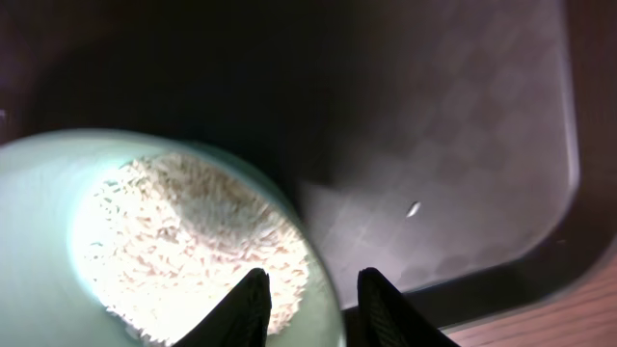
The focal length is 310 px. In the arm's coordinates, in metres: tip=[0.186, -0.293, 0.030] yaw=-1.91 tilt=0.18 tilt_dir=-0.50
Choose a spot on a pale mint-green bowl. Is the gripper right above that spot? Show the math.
Pale mint-green bowl: pixel (54, 316)
Spot straight below the gripper: (306, 244)
Gap right in the picture ≈ -0.094 m
Gap up in the picture ≈ -0.025 m
Picture right, in the arm's axes = (cos(yaw), sin(yaw)) = (cos(-1.91), sin(-1.91)) = (-0.333, -0.943)
Picture up, in the arm's axes = (-sin(yaw), cos(yaw)) = (0.943, -0.333)
Move = gap right * picture right + gap up * picture up = -0.094 * (-0.333, -0.943) + (-0.025) * (0.943, -0.333) = (0.008, 0.097) m
Goal = tip + move = (0.186, -0.293) + (0.008, 0.097) = (0.194, -0.196) m
Distance to move = sqrt(0.008^2 + 0.097^2) = 0.097 m
Lined up (within 0.02 m)? 0.097 >= 0.02, so no
